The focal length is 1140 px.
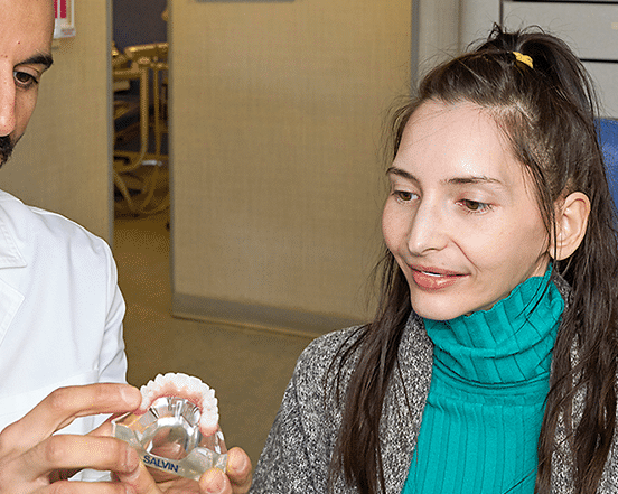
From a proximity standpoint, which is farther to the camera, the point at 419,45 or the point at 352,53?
the point at 352,53

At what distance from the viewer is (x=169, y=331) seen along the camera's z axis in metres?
5.04

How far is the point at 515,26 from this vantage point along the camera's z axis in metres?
2.79

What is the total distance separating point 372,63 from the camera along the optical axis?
15.1 ft

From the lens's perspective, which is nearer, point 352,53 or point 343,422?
point 343,422

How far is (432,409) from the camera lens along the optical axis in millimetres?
1424

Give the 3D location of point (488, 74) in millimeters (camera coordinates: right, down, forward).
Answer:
(214, -205, 1383)

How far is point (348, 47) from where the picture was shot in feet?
15.2

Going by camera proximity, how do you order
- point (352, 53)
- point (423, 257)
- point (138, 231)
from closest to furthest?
point (423, 257)
point (352, 53)
point (138, 231)

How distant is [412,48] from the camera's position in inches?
119

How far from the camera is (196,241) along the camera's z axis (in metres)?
5.17

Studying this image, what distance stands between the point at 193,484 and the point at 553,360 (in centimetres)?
49

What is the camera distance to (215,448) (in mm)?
1125

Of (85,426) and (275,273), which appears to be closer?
(85,426)

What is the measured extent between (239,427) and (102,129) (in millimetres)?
1147

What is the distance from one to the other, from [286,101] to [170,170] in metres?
0.68

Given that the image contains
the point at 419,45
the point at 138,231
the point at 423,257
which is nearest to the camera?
the point at 423,257

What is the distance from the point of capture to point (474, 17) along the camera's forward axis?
9.25 ft

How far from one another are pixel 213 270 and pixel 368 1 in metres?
1.40

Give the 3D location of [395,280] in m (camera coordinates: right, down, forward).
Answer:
(0.11, 0.04, 1.50)

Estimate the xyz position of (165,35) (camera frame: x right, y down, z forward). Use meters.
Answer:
(-1.20, -1.76, 9.49)

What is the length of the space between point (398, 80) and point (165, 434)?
362 cm

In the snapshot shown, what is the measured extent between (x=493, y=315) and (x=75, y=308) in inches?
22.8
